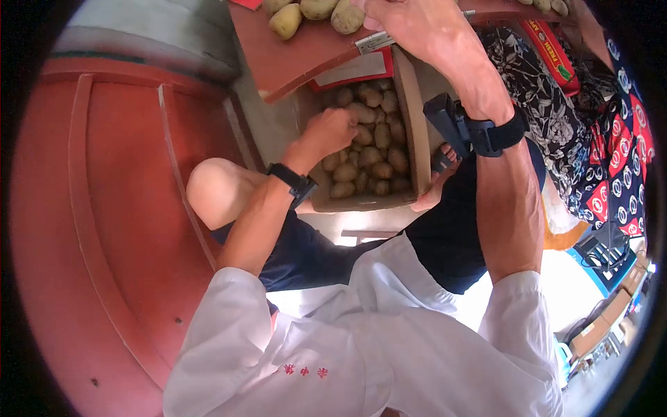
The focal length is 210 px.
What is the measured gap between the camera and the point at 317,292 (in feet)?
1.24

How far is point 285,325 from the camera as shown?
0.30 metres

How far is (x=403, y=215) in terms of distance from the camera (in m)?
0.73

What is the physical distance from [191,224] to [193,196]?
0.620 feet

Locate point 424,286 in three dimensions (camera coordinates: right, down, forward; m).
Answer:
(0.169, 0.142, 0.358)

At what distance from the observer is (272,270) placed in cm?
39.7

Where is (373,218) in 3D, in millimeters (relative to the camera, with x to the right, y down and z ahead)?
(142, 25, 753)

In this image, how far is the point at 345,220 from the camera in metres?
0.78

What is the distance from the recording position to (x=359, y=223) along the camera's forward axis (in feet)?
2.53

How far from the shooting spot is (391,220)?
0.74 m

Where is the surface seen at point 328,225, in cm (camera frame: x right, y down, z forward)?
(-2.1, 5.1, 78.6)

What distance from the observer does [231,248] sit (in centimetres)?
30.1

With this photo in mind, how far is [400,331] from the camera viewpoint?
0.24m
